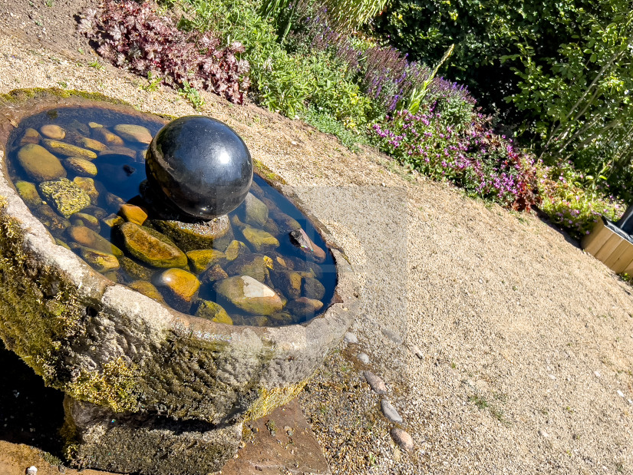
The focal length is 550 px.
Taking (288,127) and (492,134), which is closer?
(288,127)

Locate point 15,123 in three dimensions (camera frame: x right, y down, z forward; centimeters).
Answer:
(-146, -55, 269)

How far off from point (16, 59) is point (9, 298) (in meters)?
3.74

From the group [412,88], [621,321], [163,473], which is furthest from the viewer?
[412,88]

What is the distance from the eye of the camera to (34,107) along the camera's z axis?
2871 millimetres

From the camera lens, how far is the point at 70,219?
7.94 ft

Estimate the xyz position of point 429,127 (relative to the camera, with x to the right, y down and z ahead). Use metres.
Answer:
(1.56, -1.52, 7.75)

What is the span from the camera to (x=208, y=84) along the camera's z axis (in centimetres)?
631

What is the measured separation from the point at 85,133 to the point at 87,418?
1.58m

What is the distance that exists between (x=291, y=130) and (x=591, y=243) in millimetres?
4525

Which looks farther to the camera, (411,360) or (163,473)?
(411,360)

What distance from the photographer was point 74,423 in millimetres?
2195

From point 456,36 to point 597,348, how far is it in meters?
6.39

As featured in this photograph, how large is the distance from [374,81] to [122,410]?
664cm

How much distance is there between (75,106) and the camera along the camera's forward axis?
10.2 ft

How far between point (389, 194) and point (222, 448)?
178 inches

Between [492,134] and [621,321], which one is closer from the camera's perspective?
[621,321]

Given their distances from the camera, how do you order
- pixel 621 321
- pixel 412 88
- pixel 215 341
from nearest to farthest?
1. pixel 215 341
2. pixel 621 321
3. pixel 412 88

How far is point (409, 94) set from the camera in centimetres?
812

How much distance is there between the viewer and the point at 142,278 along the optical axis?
2.31 meters

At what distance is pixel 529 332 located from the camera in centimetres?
521

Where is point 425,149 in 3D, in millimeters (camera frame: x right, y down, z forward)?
(1478, -1191, 7568)

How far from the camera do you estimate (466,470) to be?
3438 mm
